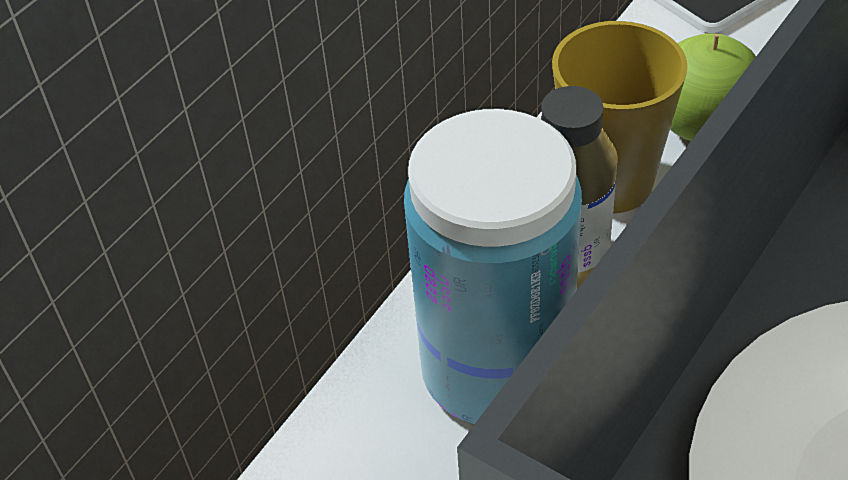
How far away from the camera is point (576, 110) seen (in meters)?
0.595

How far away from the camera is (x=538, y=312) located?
0.545 meters

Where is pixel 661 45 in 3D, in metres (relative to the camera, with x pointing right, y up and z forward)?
(0.129, 0.106, 0.667)

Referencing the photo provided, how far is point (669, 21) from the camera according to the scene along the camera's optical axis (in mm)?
812

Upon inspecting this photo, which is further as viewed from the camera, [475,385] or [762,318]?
[762,318]

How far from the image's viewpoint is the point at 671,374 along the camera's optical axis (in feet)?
1.979

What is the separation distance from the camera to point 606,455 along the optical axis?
0.556 m

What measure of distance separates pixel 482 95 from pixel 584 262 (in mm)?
837

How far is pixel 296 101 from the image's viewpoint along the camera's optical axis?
1.117 metres

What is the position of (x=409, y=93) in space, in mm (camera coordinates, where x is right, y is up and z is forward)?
(-15, 156, 1303)

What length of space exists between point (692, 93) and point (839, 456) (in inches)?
8.72

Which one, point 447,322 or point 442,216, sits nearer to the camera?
point 442,216

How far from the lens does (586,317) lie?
0.442 meters

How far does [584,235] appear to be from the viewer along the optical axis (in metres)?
0.634

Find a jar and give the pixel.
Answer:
(488, 249)

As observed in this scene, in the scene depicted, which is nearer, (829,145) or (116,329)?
(829,145)

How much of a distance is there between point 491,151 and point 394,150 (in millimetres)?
802
